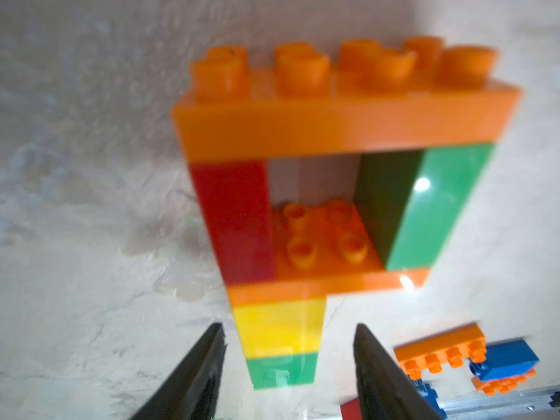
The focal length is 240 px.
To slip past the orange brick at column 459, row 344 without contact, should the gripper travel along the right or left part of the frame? left
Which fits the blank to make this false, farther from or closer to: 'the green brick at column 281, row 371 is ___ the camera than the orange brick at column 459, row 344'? farther from
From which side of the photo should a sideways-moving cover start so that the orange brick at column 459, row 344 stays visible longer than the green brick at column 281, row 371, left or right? left
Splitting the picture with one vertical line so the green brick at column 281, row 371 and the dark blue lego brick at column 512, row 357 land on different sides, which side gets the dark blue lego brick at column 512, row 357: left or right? right
